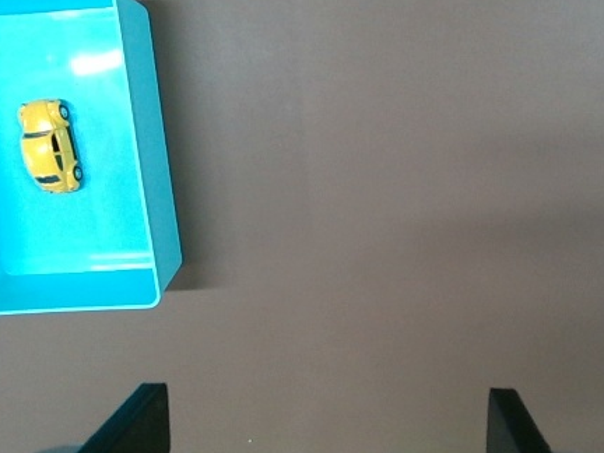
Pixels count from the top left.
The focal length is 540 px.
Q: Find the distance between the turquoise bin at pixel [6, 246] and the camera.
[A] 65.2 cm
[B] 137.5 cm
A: [A] 65.2 cm
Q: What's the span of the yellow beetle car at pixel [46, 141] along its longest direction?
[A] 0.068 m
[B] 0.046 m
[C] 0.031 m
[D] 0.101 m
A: [D] 0.101 m
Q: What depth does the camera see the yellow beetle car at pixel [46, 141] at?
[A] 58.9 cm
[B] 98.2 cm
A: [A] 58.9 cm
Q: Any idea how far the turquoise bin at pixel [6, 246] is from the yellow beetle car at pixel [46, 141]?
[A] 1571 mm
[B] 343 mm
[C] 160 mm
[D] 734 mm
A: [C] 160 mm
